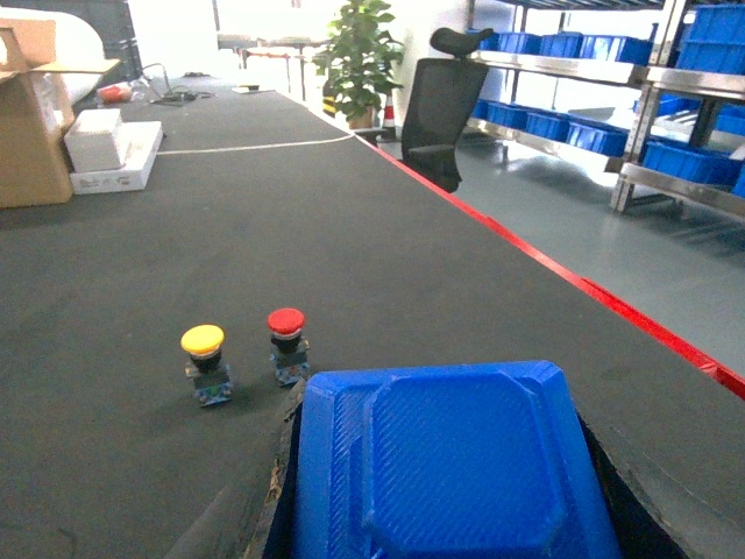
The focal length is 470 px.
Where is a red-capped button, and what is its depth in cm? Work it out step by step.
Location: (285, 320)
Opposite edges: (267, 321), (304, 321)
Size in pixels = 304 − 267 = 37 px
Real size ≈ 3.7 cm
Distance from the camera = focal length × real size ÷ size in pixels = 470 × 3.7 ÷ 37 = 47.0 cm
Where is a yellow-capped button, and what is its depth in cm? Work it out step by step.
Location: (203, 340)
Opposite edges: (181, 340), (222, 340)
Size in pixels = 222 − 181 = 41 px
Real size ≈ 3.9 cm
Distance from the camera = focal length × real size ÷ size in pixels = 470 × 3.9 ÷ 41 = 44.7 cm
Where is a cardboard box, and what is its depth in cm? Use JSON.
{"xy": [146, 134], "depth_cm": 131.9}
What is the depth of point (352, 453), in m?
0.07
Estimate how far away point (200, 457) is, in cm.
42.3
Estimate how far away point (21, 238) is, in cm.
82.3
